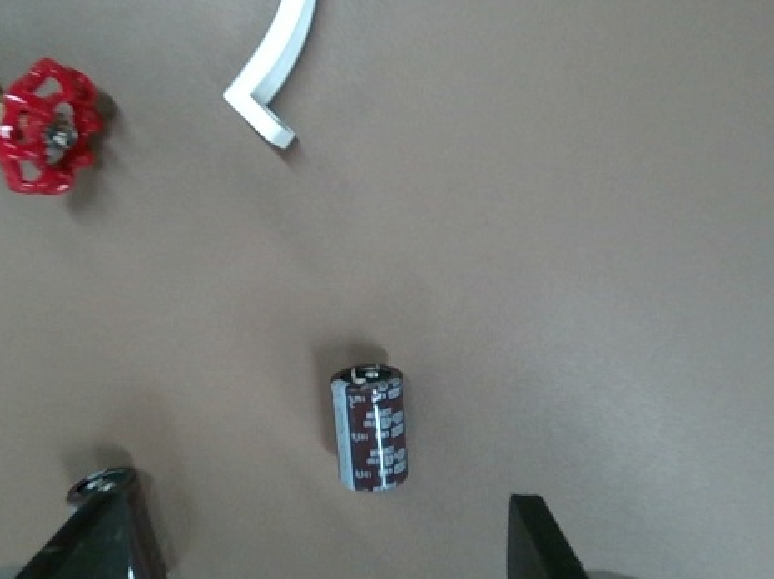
Prompt: Which lies at a greater distance from the gripper's fingertips, the valve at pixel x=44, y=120 or the electrolytic capacitor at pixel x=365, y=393?
(1) the valve (2) the electrolytic capacitor
Response: 1

Prompt: Looking at the picture, would you say the valve is left or right of the white half-round clamp?
(1) left (2) right
Response: 1

Prompt: Will the fingertips go beyond the white half-round clamp if the gripper is pushed forward 6 cm?
(1) No (2) Yes
Response: 1

